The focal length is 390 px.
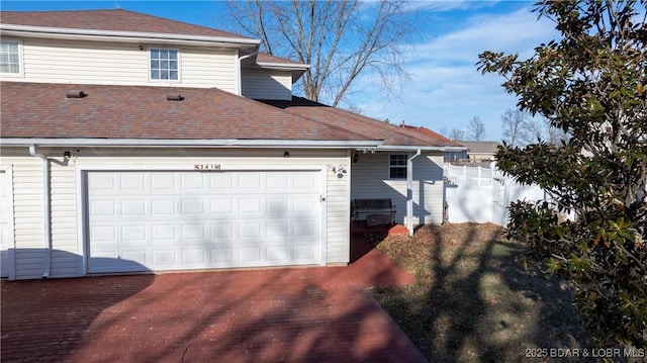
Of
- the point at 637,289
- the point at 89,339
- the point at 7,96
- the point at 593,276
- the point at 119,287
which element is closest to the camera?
the point at 637,289

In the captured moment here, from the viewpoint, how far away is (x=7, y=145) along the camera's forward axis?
720cm

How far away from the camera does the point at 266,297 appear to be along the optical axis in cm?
695

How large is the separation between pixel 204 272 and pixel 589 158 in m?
7.29

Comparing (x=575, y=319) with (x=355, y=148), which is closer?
(x=575, y=319)

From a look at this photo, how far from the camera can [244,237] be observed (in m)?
8.44

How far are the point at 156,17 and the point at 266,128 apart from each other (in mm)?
7515

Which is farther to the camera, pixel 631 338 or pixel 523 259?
pixel 523 259

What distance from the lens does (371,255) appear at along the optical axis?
988cm

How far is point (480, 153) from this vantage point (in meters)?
66.4

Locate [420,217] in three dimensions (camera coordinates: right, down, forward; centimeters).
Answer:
(343, 129, 1384)

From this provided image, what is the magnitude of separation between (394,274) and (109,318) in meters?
5.33

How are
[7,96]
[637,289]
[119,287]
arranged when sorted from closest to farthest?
[637,289], [119,287], [7,96]

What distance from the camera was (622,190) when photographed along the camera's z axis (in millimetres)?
3146

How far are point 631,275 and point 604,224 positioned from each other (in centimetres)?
62

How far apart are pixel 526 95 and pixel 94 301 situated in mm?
7173

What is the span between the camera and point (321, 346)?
5.24 metres

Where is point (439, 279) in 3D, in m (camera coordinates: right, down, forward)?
(2.32, 1.97, 7.82)

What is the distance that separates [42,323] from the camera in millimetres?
5844

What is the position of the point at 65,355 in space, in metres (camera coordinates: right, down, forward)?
(-3.29, 2.21, 4.96)

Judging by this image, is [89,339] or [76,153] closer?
[89,339]

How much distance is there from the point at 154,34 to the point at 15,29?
3.33m

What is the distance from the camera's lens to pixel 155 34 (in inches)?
419
